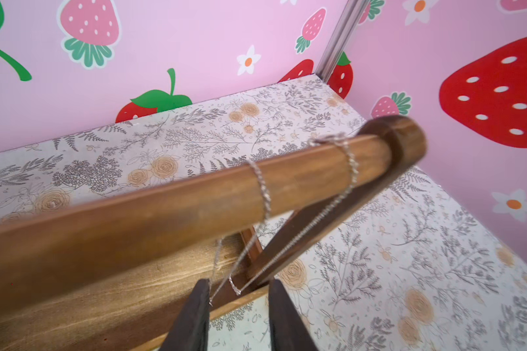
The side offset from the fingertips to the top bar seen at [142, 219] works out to 0.9 in to the left.
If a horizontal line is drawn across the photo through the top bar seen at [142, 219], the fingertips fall below it.
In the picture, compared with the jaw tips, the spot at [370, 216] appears higher.
